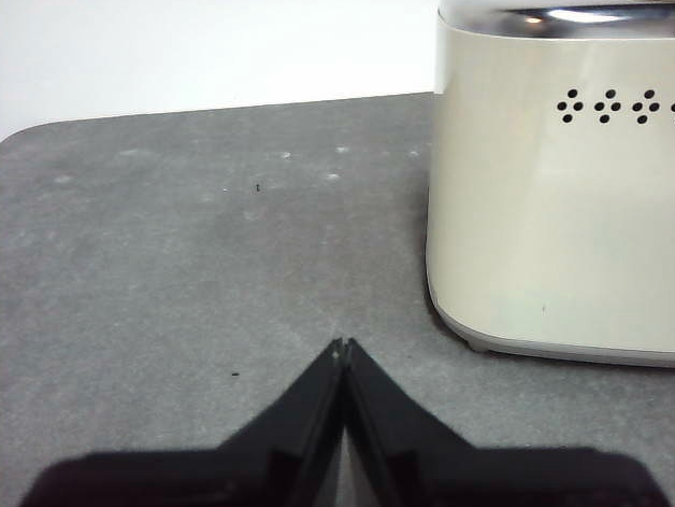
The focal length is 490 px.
Estimate how far the point at column 259, row 153 lies from the point at column 489, row 251 in the physical scene. Tell me briefly. Answer: About 37.8 centimeters, straight-line.
Does the point at column 159, row 328 sit beyond the 70 centimeters mark from the camera? Answer: No
Quick one: depth of the point at column 491, row 114? Answer in a sentence. Answer: I'd estimate 19.6 centimeters.
Could you check which is nearer to the camera, the point at column 259, row 153 or the point at column 489, row 251? Answer in a sentence. Answer: The point at column 489, row 251 is closest.
